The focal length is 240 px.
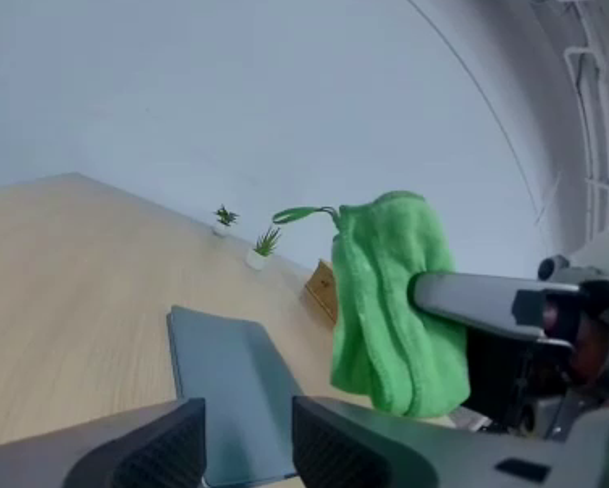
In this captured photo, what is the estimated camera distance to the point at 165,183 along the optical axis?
771mm

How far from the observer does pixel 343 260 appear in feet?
0.560

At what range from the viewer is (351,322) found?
0.160 metres

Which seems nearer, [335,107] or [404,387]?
[404,387]

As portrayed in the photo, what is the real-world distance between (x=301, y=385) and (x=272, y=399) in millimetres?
81

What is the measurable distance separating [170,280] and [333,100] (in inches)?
36.40

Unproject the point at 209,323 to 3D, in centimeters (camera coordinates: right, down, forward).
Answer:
(-12.4, 10.6, 29.3)

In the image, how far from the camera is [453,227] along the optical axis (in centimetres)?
145.8

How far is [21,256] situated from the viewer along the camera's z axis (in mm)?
181

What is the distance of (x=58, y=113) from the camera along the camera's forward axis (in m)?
0.529

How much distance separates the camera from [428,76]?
1083 millimetres

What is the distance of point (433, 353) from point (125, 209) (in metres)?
0.709

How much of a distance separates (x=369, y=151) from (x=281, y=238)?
54.0 cm

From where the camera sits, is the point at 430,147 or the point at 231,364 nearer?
the point at 231,364

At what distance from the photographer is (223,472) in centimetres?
12.7

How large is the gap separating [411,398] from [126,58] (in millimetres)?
1076

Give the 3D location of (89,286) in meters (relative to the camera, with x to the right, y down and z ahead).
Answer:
(-0.266, 0.048, 0.225)

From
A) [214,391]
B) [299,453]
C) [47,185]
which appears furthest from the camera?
[47,185]

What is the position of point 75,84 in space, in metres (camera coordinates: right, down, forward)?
(-0.728, -0.589, 0.530)

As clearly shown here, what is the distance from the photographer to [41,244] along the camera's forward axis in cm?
22.3

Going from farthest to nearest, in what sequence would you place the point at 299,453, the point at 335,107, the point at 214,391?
the point at 335,107, the point at 214,391, the point at 299,453

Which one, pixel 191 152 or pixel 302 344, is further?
pixel 191 152

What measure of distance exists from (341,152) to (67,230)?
0.976 meters
